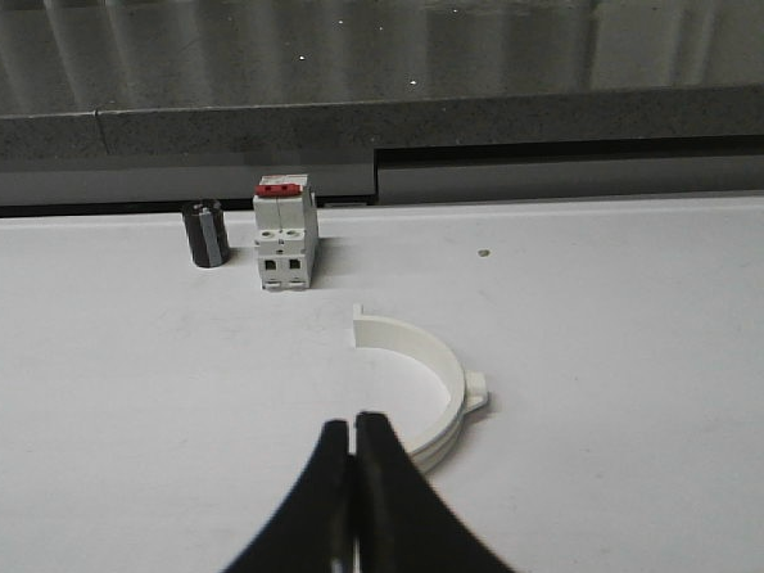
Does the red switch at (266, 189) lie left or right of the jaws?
I'd say left.
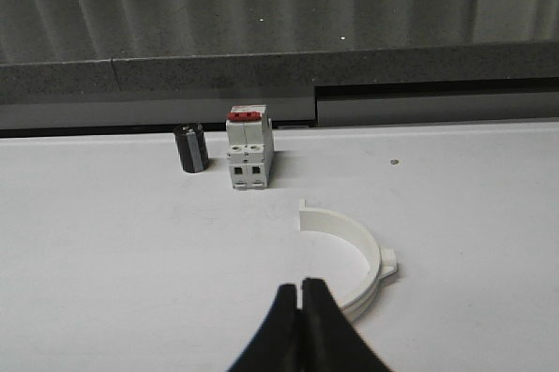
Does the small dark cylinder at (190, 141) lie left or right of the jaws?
I'd say left.
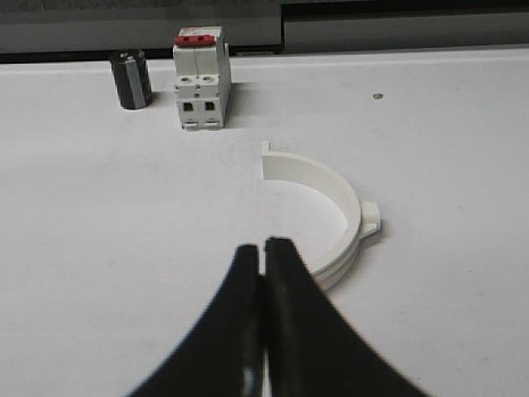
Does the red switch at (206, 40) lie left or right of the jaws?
I'd say left.
